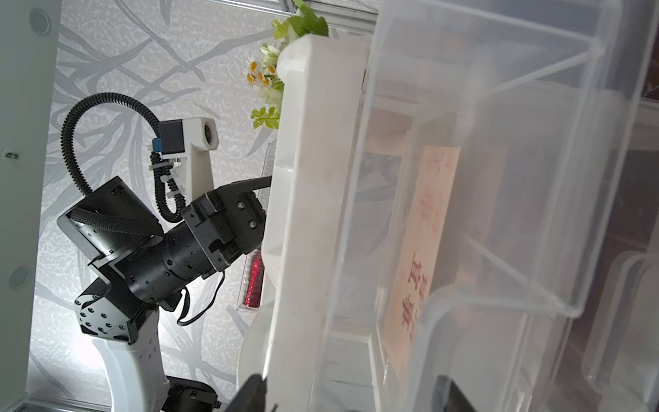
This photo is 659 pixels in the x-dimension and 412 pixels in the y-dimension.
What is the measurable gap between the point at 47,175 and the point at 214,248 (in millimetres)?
796

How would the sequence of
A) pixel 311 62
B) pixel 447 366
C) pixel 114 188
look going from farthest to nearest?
pixel 114 188
pixel 311 62
pixel 447 366

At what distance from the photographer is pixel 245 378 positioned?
0.881 feet

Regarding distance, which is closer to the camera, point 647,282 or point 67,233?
point 647,282

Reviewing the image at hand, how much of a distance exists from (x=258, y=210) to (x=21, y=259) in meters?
0.945

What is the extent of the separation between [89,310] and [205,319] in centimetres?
53.2

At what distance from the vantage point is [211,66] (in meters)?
0.802

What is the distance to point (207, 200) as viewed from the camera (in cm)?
30.9

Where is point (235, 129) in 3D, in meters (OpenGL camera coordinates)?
(-0.228, 0.175, -0.817)

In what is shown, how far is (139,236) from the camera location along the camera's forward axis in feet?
1.115

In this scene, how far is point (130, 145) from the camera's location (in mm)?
829

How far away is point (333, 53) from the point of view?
0.170 meters

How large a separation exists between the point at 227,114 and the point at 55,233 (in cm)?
52.0

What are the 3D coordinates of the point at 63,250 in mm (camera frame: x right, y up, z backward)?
(-671, -105, -865)

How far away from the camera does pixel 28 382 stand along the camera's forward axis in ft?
2.972

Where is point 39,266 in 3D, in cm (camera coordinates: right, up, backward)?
(-73.5, -14.2, -87.2)

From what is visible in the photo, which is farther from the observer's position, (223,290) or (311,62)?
(223,290)

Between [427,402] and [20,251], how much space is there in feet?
3.875

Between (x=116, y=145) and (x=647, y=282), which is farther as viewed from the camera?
(x=116, y=145)

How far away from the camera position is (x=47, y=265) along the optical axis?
871 millimetres

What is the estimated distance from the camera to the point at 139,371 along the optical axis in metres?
0.414

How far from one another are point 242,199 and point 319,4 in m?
0.593

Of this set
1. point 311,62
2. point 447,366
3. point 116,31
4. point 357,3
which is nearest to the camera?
point 447,366
